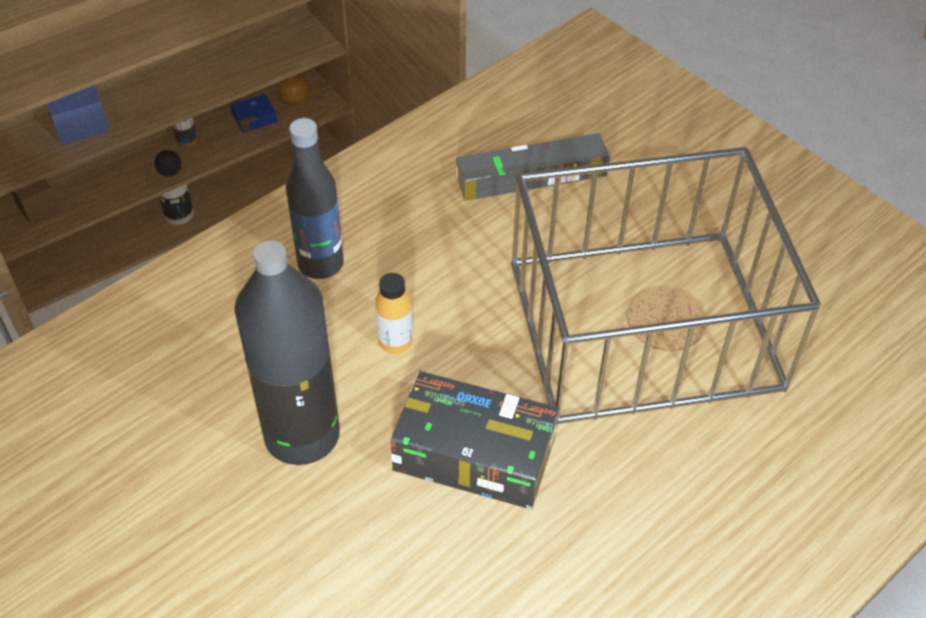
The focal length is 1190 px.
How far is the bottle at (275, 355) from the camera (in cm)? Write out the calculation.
True size ≈ 8.4 cm
Opposite edges: (246, 362), (328, 343)
Size in the image = √((328 - 246)² + (362 - 343)²) = 84 px
Depth = focal length · true size / size in the image = 1190 · 8.4 / 84 = 119.0 cm
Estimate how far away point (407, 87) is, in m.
2.374
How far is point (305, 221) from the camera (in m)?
1.422
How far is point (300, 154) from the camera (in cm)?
135.6
